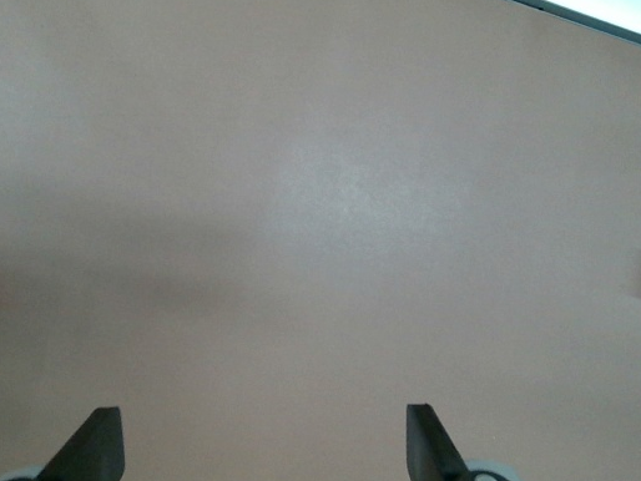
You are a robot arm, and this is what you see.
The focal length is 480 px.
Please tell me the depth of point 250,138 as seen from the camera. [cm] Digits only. 53.6
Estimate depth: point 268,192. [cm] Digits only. 54.3
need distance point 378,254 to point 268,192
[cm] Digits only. 14.6
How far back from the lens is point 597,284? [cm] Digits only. 60.4
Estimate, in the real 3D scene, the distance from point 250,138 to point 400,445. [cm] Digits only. 40.4
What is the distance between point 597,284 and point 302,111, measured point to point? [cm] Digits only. 41.6
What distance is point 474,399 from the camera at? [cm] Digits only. 59.4
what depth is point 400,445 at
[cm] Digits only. 58.5
